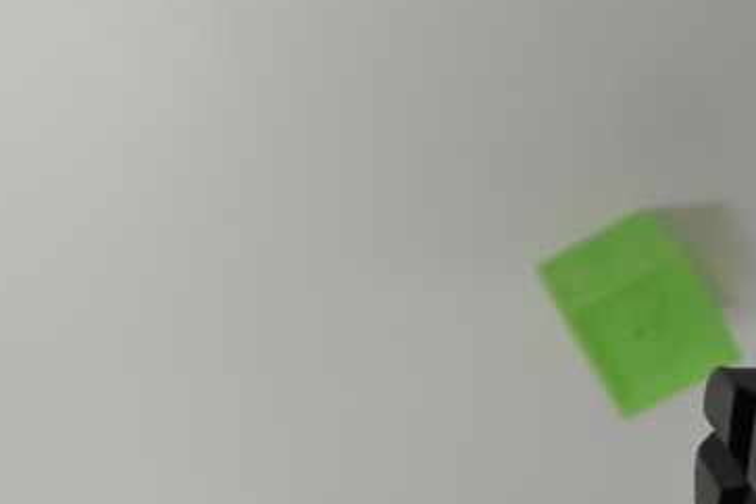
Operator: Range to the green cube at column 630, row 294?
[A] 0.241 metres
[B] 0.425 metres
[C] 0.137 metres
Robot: B
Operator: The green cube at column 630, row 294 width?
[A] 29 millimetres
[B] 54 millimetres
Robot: B
